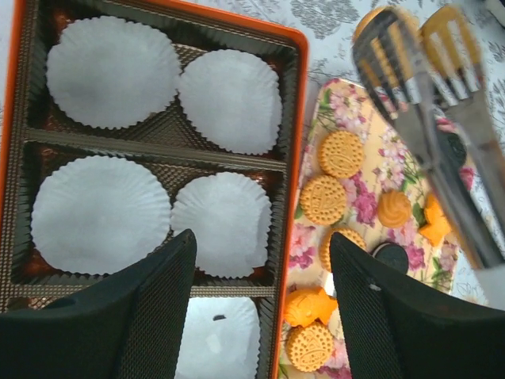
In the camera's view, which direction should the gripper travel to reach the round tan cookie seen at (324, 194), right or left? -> right
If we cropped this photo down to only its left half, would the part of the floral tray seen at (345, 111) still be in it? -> no
